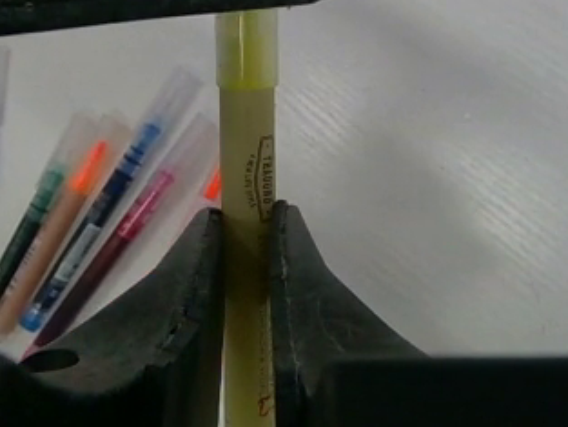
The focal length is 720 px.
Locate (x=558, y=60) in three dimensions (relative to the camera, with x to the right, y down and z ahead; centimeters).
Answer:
(10.8, -6.0, 27.7)

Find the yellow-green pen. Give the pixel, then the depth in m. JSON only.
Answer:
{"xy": [245, 117], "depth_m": 0.139}

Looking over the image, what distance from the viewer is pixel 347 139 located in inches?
11.89

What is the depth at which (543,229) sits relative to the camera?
27.0 centimetres

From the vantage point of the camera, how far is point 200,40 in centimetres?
33.5

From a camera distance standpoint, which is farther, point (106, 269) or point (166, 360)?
point (106, 269)

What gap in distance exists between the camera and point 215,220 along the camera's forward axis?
13.3 cm

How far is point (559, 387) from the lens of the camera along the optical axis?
0.03 metres

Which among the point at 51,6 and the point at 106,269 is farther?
the point at 106,269

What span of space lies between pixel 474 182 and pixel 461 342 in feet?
0.20

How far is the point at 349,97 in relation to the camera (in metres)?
0.30

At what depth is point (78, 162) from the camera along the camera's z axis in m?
0.34

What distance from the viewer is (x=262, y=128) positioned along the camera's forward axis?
0.460 ft

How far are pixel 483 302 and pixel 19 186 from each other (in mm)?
227

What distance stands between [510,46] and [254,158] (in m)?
0.18

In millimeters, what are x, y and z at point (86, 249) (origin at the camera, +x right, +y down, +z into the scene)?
(-91, 16, 332)

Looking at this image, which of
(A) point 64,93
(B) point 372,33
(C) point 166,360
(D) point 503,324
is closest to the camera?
(C) point 166,360

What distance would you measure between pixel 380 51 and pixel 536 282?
0.11 meters
